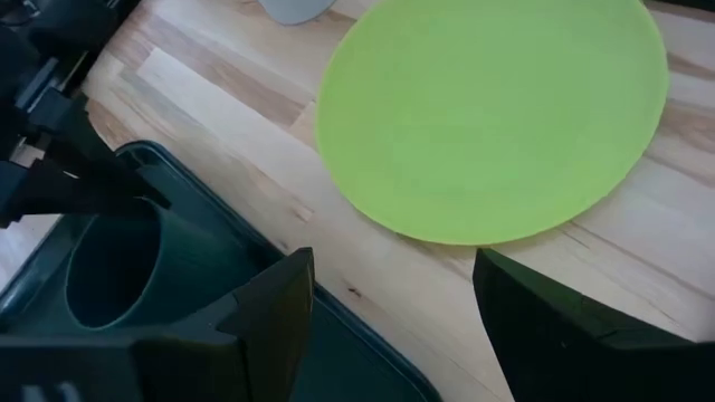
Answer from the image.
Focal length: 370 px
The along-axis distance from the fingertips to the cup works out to 0.075 metres.
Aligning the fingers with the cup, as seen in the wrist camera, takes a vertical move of 0.054 metres down.
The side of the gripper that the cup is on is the left.
